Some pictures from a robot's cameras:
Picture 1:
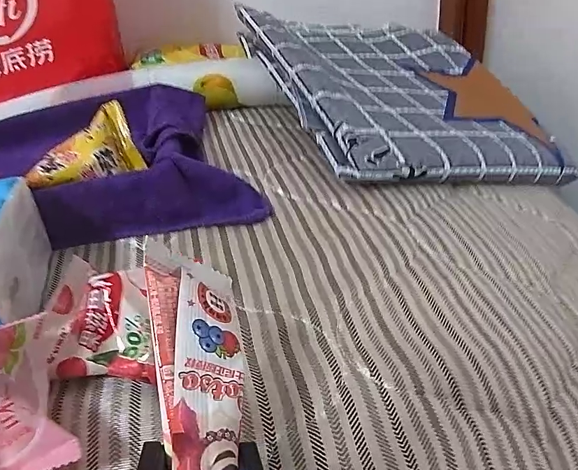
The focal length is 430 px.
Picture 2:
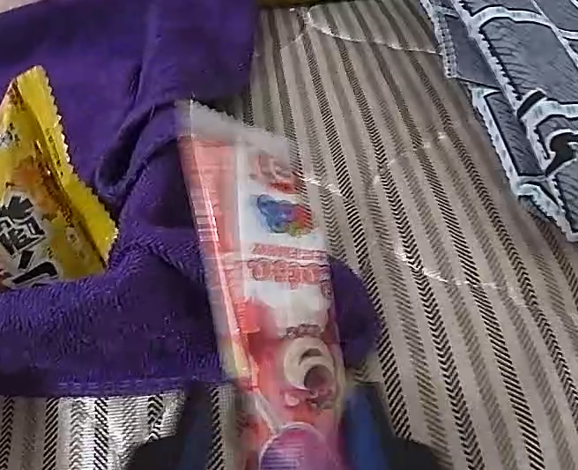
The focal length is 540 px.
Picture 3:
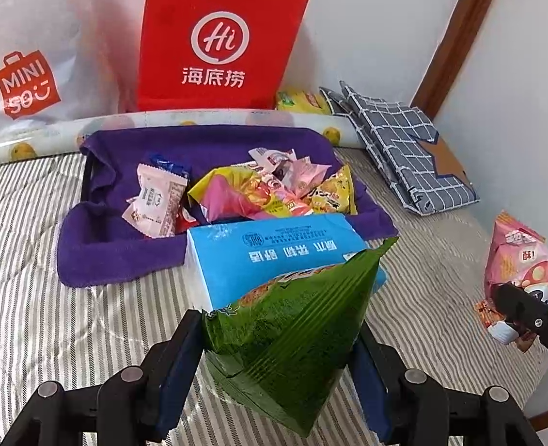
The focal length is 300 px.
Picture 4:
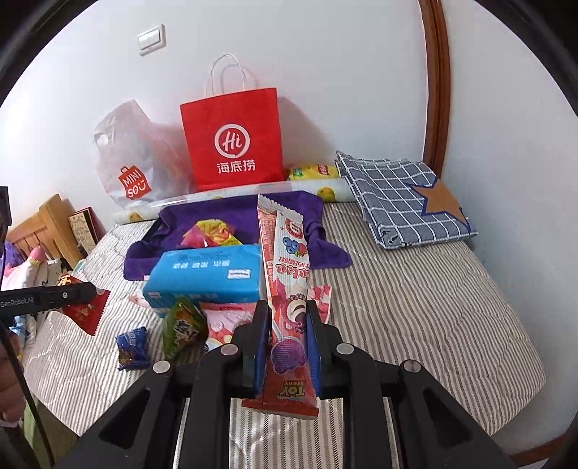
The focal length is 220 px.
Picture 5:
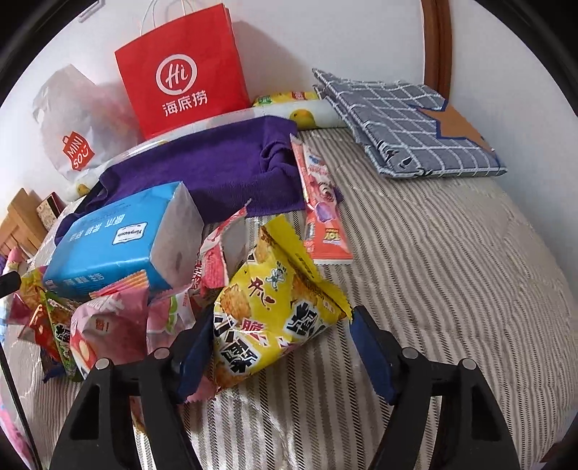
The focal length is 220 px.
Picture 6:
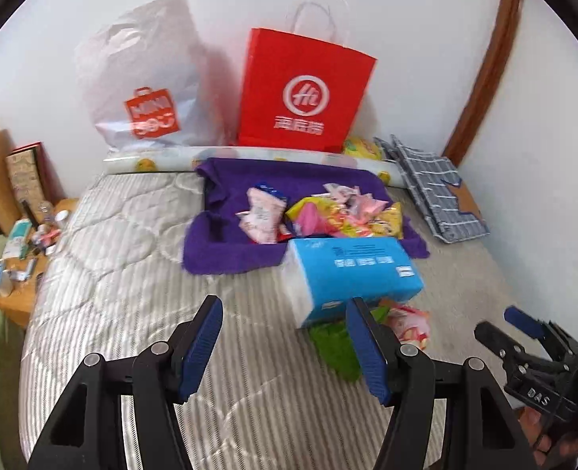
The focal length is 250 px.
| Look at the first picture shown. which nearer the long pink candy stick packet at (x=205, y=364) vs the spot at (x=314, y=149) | The long pink candy stick packet at (x=205, y=364) |
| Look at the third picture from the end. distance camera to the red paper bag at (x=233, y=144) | 18.2 inches |
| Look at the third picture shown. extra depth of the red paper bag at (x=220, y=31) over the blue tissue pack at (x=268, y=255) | 5.3 inches |
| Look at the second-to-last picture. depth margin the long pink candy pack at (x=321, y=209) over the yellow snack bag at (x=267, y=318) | 3.0 inches |
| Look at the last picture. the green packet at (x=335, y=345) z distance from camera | 8.7 inches |
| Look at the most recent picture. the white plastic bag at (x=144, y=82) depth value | 11.1 inches |
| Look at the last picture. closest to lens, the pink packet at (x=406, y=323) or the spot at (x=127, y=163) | The pink packet at (x=406, y=323) |
